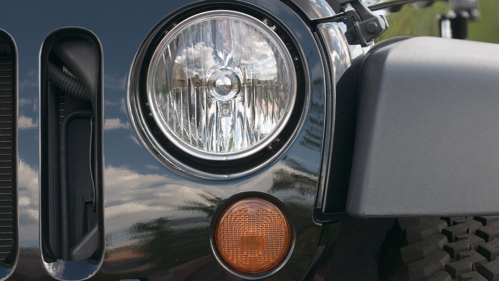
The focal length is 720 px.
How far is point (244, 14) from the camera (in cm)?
85.0
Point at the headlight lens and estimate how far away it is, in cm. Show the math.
Location: (221, 85)
Edge pixels: (189, 153), (253, 17)
Size in pixels = √((253 − 189)² + (153 − 17)²) = 150 px
True size ≈ 17.8 cm
Distance from the camera = focal length × true size ÷ size in pixels = 720 × 17.8 ÷ 150 = 85.4 cm
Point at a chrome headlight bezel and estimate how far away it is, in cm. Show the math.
Location: (206, 164)
Edge pixels: (130, 116), (308, 92)
Size in pixels = √((308 − 130)² + (116 − 92)²) = 180 px
True size ≈ 21.3 cm
Distance from the camera = focal length × true size ÷ size in pixels = 720 × 21.3 ÷ 180 = 85.2 cm
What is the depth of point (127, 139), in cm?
84.4
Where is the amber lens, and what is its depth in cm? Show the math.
Location: (252, 236)
Edge pixels: (215, 241), (290, 231)
Size in pixels = √((290 − 215)² + (241 − 231)²) = 76 px
True size ≈ 8.9 cm
Distance from the camera = focal length × true size ÷ size in pixels = 720 × 8.9 ÷ 76 = 84.3 cm
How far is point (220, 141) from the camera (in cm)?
85.5
